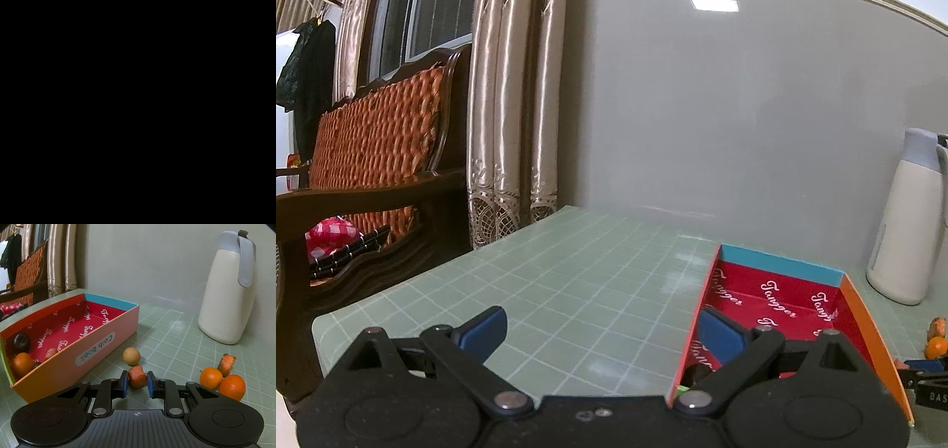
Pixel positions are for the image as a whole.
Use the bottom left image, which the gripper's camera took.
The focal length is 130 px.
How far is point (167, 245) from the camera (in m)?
0.338
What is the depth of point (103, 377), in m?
0.168
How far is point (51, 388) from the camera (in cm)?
11.7
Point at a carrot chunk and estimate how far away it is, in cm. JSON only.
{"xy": [137, 377], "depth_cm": 13.1}
